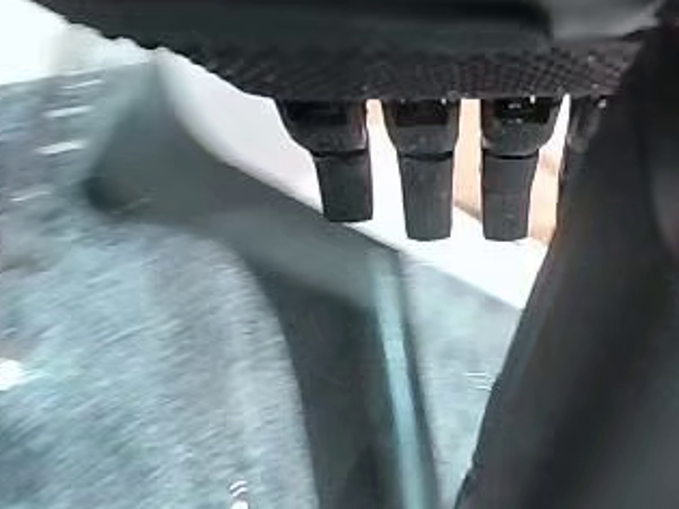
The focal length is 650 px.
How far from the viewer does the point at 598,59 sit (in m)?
0.066

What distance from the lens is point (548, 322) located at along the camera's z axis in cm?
7.0

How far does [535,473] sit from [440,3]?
0.051 meters

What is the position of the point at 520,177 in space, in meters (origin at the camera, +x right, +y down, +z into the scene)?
(0.044, -0.019, 0.155)

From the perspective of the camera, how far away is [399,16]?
61mm

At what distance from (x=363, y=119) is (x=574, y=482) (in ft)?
0.291

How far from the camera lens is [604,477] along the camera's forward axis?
6.6cm

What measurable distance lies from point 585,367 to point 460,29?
3.5 cm

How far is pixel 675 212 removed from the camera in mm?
51

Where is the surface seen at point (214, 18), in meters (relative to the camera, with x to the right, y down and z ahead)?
(-0.011, -0.022, 0.064)

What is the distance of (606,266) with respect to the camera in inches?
2.32

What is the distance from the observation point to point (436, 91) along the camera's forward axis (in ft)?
0.265

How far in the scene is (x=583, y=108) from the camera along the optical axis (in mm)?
111

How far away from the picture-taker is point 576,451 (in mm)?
66

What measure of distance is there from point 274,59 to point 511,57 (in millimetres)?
27

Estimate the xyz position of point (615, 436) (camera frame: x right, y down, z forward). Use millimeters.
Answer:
(28, 18, 62)

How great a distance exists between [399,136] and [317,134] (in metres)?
0.018
